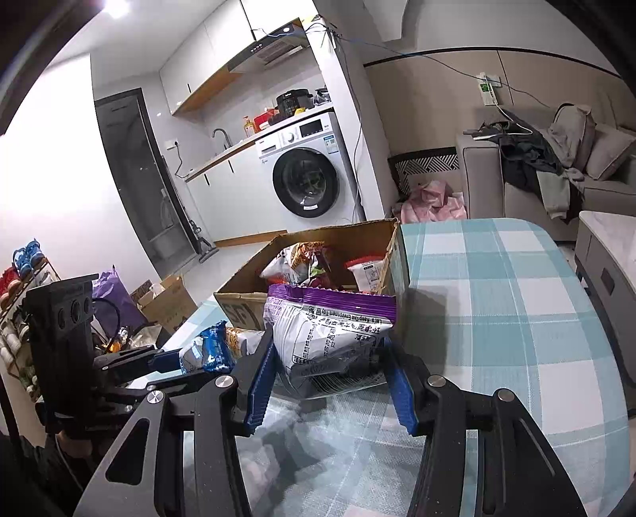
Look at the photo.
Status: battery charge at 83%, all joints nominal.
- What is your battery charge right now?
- My battery charge is at 83%.
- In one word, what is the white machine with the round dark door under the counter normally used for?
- Laundry
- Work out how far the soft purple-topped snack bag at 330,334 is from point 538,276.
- around 0.40 m
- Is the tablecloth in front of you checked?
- Yes, it is checked.
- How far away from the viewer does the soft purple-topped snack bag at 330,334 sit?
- around 0.09 m
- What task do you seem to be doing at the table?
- Moving snack bags at a cardboard box
